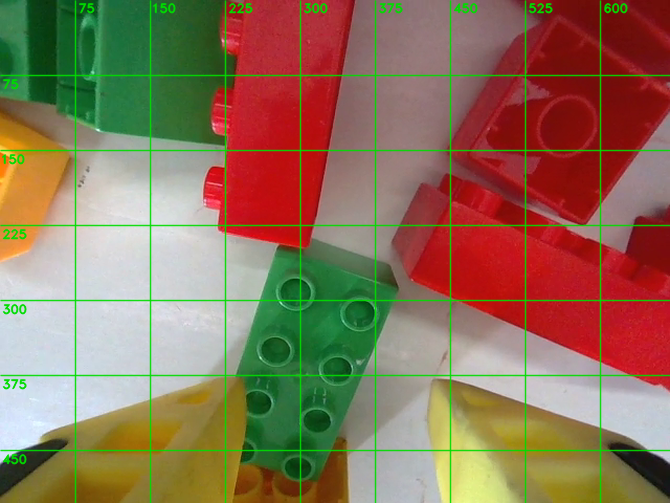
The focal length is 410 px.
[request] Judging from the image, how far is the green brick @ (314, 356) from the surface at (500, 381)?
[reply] Approx. 6 centimeters
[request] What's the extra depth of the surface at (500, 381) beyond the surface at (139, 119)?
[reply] Approx. 5 centimeters
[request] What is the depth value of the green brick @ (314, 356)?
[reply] Approx. 10 centimeters
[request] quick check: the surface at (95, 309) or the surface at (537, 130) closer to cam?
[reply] The surface at (537, 130)
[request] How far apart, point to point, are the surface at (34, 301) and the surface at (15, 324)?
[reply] Approx. 1 centimeter
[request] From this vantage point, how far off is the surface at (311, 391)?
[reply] Approx. 11 centimeters
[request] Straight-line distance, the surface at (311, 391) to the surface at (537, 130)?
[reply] Approx. 8 centimeters
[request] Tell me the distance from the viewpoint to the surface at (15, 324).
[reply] Approx. 12 centimeters
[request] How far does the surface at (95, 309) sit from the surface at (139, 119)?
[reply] Approx. 7 centimeters
